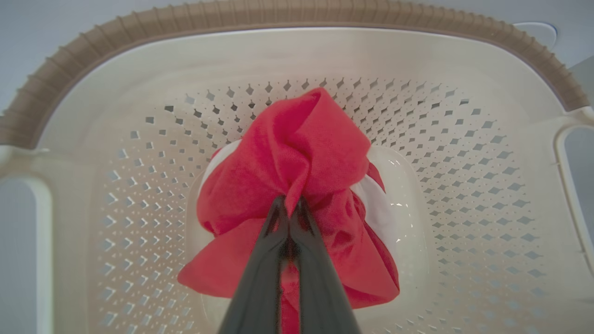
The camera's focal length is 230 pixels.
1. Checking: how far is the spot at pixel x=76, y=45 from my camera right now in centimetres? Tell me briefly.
Its depth is about 8.6 cm.
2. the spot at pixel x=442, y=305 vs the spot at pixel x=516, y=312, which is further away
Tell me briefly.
The spot at pixel x=442, y=305 is farther.
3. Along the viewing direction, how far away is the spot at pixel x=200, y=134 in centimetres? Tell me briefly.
The camera is 19.5 cm from the spot at pixel x=200, y=134.
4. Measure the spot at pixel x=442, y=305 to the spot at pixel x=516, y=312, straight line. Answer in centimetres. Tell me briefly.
About 5.3 cm, straight-line.
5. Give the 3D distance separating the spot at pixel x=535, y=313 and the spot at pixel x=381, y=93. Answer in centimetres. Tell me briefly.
approx 19.6 cm
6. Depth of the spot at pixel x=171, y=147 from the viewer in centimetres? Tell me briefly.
The depth is 17.2 cm.
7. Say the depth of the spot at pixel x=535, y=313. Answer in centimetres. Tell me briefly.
About 14.1 cm from the camera.
